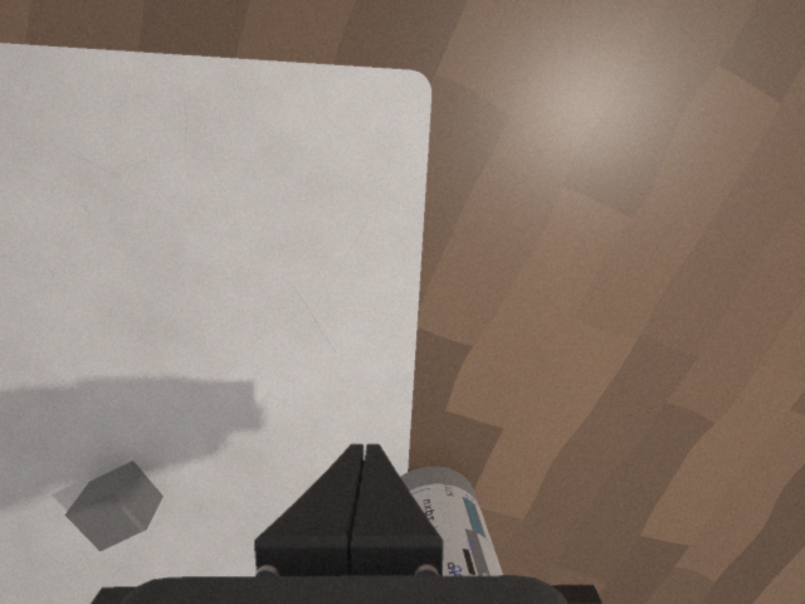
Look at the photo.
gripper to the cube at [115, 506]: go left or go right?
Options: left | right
left

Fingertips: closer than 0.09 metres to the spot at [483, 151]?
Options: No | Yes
No

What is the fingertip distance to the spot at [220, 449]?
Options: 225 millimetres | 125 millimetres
125 millimetres

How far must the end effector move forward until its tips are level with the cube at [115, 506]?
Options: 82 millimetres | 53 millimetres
53 millimetres

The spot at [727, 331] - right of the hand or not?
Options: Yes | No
Yes

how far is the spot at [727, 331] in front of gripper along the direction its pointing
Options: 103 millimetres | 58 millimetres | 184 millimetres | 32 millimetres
103 millimetres

